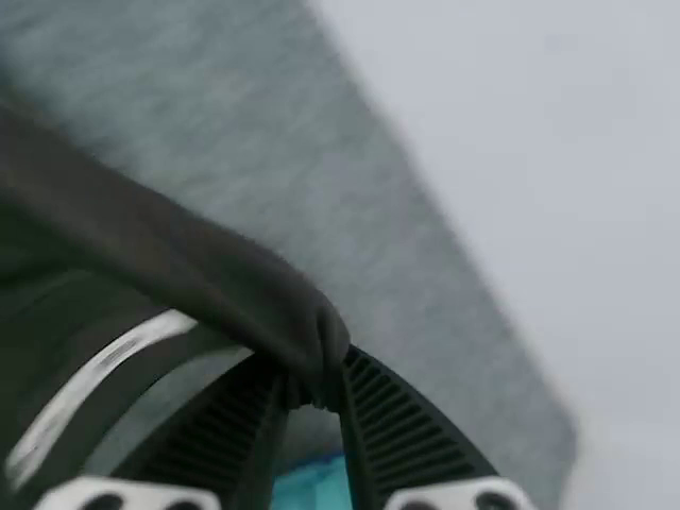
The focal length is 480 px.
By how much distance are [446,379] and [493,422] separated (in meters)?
0.085

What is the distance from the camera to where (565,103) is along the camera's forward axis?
1.035ft

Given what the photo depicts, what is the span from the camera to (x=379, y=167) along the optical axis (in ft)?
1.182

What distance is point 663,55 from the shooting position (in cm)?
27.2

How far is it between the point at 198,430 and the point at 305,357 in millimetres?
37

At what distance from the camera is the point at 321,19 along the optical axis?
33.3cm

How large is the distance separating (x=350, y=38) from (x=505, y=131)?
5.12 inches

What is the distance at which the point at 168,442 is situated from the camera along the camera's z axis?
8.6cm

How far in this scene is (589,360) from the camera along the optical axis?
0.452m

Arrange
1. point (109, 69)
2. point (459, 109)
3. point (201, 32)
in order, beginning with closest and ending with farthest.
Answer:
1. point (109, 69)
2. point (201, 32)
3. point (459, 109)

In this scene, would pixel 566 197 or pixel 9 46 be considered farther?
pixel 566 197

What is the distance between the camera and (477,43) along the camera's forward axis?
1.034 feet

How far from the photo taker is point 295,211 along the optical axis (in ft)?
0.982

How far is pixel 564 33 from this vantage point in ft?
0.947

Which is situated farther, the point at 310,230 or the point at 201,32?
the point at 310,230

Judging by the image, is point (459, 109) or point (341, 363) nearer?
point (341, 363)

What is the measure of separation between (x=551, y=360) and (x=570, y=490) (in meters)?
0.133

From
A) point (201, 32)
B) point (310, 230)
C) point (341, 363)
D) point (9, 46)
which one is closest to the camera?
point (341, 363)

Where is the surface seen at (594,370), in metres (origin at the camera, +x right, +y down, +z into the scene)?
(0.232, 0.109, 0.457)

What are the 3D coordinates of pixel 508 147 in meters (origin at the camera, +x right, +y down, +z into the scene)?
(0.117, -0.080, 0.354)

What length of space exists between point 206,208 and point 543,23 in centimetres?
22.7

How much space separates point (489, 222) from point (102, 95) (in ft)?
0.984

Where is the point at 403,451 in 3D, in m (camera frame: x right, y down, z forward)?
(0.010, 0.036, 0.088)
